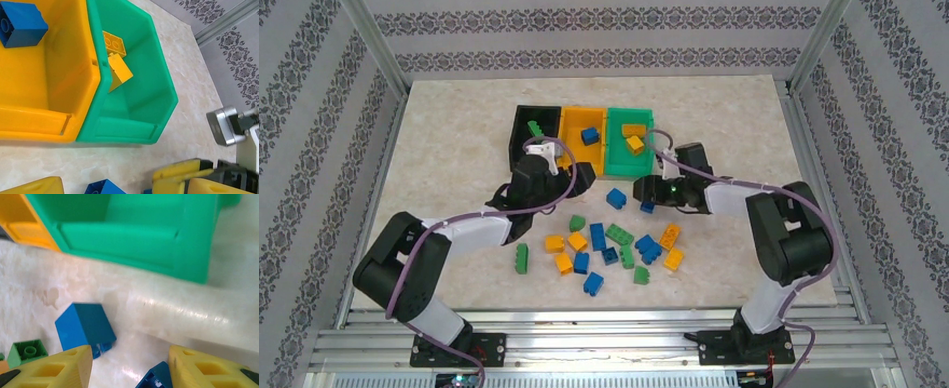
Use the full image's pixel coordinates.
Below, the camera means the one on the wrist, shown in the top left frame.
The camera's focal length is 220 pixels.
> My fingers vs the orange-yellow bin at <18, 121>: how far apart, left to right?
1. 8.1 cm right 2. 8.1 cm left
2
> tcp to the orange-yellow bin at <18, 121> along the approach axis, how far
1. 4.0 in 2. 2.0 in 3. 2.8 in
3
